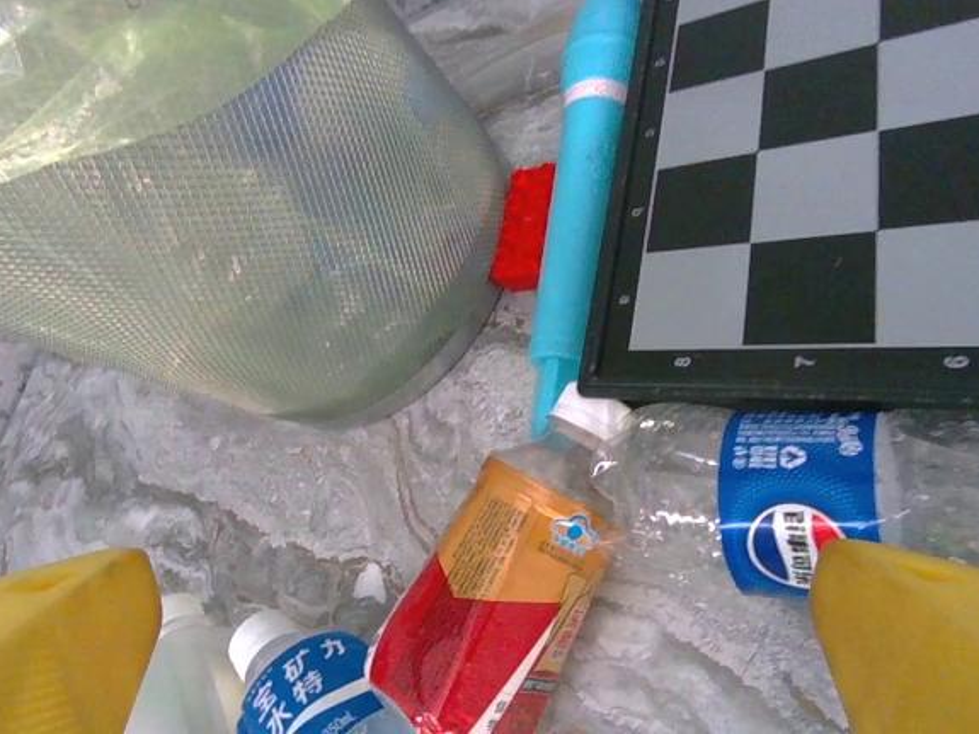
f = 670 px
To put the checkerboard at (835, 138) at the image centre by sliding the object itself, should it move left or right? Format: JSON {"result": "left"}
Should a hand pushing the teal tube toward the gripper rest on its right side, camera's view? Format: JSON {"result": "yes"}
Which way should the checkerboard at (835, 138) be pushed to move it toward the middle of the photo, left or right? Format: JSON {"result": "left"}
